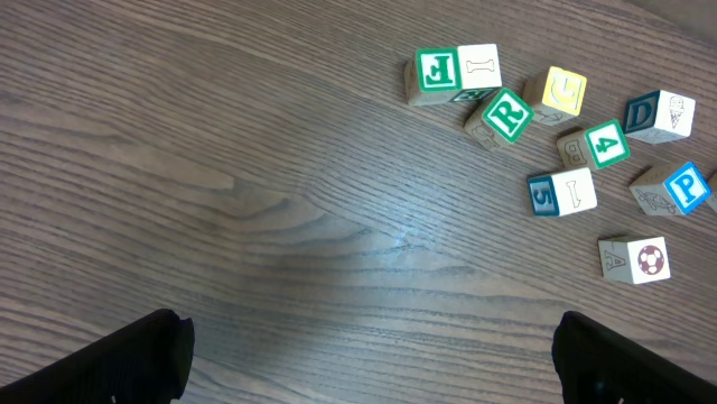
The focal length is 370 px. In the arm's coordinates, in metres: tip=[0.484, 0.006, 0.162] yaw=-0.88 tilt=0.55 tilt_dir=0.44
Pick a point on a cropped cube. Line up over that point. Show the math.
Cropped cube: at (658, 112)
Spot straight below the gripper: (323, 267)
Error right in the image ~ 0.244 m
Error up in the image ~ 0.115 m
Image right, in the arm's axes = (cos(yaw), sin(yaw)) = (cos(-0.88), sin(-0.88)) = (0.637, -0.771)
Image up, in the arm's axes = (-sin(yaw), cos(yaw)) = (0.771, 0.637)
Move = error right * image right + error up * image up = 0.244 * (0.637, -0.771) + 0.115 * (0.771, 0.637) = (0.244, -0.115) m
Target = tip + move = (0.484, 0.006) + (0.244, -0.115) = (0.728, -0.109) m
Distance to move = sqrt(0.244**2 + (-0.115)**2) = 0.270 m
Lined up already (within 0.02 m)? 0.270 >= 0.02, so no
